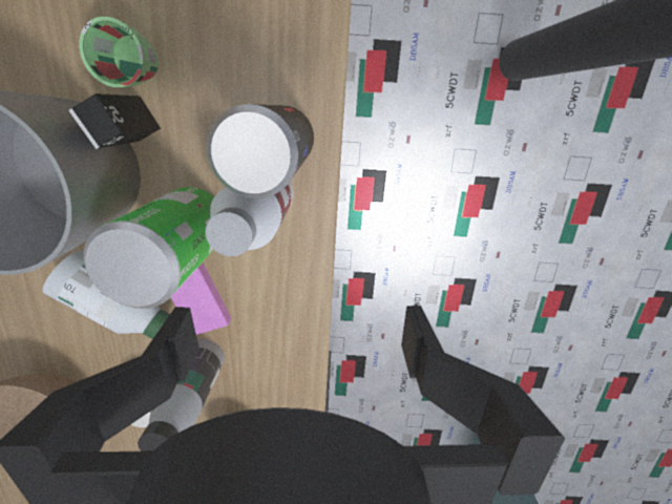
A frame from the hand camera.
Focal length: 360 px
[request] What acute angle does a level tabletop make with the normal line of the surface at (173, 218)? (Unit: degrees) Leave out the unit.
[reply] 0
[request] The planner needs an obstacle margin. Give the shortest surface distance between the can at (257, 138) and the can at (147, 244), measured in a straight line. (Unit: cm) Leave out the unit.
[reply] 6
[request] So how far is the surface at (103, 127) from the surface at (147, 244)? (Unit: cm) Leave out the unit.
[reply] 10
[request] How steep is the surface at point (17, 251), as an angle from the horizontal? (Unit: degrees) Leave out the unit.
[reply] 88
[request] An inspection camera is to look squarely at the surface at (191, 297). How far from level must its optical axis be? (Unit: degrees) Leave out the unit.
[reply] 90
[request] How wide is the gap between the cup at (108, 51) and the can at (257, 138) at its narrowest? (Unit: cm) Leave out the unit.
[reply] 9
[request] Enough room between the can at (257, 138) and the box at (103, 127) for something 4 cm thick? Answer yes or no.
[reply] Yes
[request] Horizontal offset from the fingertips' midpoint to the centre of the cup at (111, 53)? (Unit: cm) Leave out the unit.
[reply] 20
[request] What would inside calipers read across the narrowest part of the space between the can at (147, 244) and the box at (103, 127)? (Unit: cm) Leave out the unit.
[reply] 5
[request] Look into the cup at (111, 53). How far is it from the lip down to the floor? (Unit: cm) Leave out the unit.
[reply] 3
